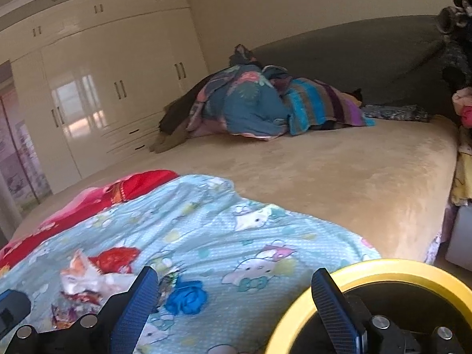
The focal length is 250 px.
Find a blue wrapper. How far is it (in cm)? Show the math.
Pixel: (187, 298)
Edge pixels: (172, 290), (203, 306)
Apparent span = √((203 − 172)² + (306 − 290)²) = 35 px
True span ≈ 4.8 cm
Distance = focal length × true span ÷ apparent span = 250 × 4.8 ÷ 35 = 34.3 cm
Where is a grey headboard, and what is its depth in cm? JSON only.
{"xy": [357, 49], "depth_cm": 115.9}
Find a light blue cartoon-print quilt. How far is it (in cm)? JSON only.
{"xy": [221, 250], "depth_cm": 41.0}
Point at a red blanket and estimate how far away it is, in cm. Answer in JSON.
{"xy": [125, 190], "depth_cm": 80.4}
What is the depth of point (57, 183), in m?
2.291
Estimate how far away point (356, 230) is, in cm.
40.3
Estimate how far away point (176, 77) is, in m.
2.741
